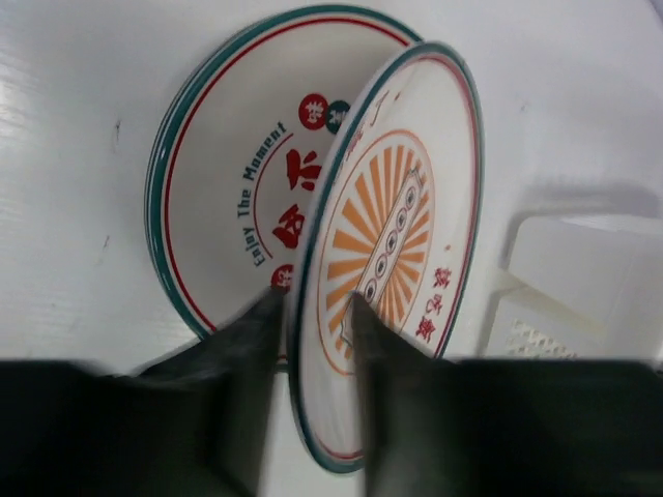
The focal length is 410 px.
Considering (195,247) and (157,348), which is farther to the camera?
(157,348)

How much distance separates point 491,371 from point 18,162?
7.93 inches

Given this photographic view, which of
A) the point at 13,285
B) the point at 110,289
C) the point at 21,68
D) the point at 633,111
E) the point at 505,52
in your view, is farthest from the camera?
the point at 633,111

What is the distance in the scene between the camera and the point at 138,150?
7.47 inches

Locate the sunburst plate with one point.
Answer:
[388,238]

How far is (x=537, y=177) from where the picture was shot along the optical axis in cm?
36.9

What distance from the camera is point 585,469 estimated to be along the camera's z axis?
29mm

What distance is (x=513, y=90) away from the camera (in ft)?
1.03

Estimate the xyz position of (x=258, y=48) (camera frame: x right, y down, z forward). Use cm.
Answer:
(-3.3, -9.1, 18.0)

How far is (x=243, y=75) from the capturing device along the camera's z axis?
0.18 m

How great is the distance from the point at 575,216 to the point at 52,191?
457 millimetres

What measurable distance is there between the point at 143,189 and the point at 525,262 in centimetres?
30.2

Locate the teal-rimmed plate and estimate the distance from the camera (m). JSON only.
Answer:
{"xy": [223, 197], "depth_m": 0.195}

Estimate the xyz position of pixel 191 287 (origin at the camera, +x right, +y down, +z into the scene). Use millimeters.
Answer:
(-67, 17, 193)

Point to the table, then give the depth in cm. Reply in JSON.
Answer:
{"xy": [62, 124], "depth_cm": 17.1}

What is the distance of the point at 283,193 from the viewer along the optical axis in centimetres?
21.3

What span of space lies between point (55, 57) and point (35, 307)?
0.11 m

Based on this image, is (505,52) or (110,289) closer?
(110,289)

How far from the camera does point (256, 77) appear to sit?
7.26 inches

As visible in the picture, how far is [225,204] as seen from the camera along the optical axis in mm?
197
